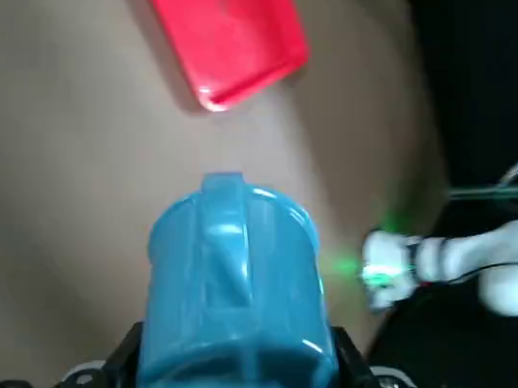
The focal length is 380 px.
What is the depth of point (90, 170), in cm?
50.8
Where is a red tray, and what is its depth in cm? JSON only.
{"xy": [234, 30], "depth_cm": 69.1}
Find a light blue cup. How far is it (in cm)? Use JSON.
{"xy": [238, 359], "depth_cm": 10.9}
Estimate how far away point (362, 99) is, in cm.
102.3
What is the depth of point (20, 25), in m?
0.451
